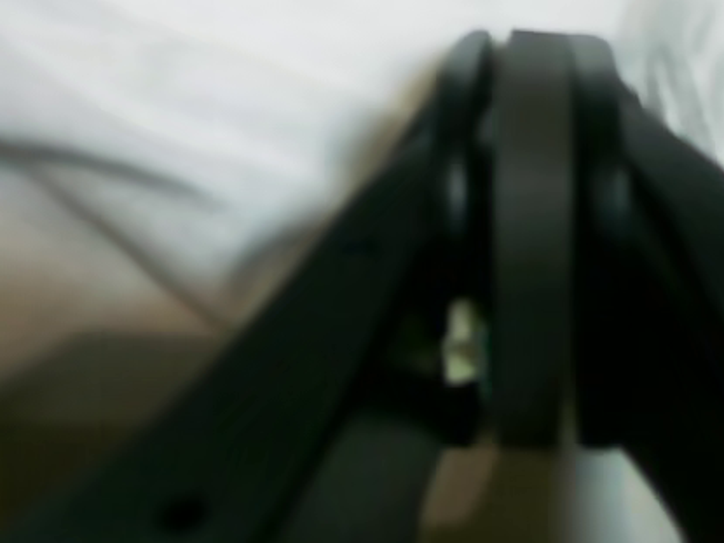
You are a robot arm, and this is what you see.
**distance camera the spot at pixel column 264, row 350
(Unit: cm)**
7.6

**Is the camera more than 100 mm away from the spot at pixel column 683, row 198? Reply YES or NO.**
NO

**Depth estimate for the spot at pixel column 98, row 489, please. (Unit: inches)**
2.6

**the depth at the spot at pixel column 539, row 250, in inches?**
3.5

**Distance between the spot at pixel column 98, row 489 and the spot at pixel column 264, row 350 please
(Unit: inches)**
0.6

